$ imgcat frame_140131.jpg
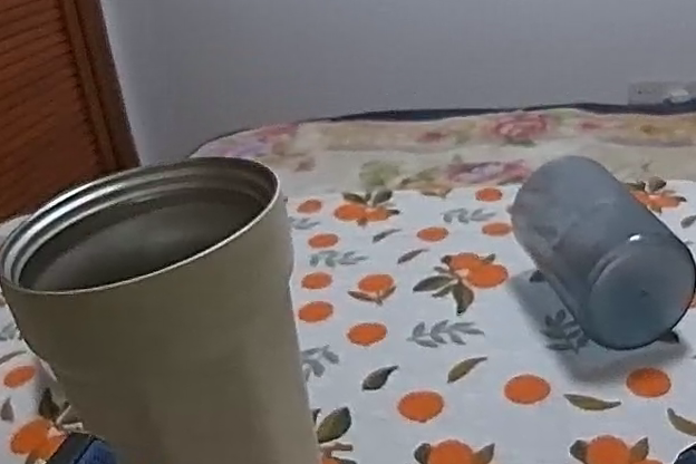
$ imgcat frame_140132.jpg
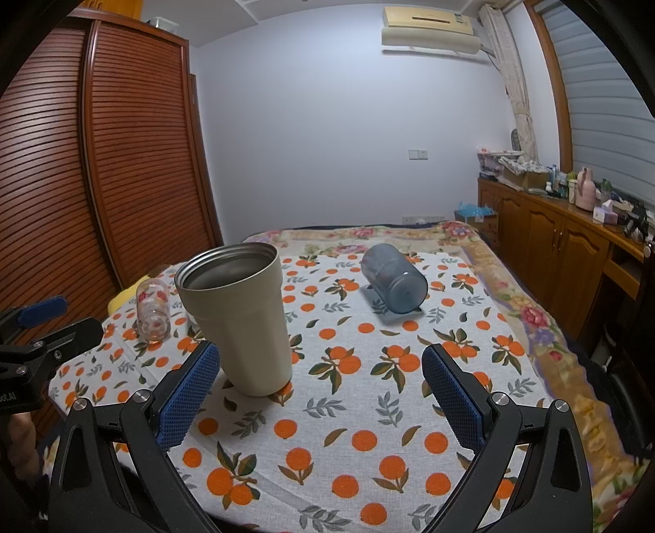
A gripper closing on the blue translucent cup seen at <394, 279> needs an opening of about 61mm.
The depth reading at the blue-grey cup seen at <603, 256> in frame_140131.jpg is 294mm.
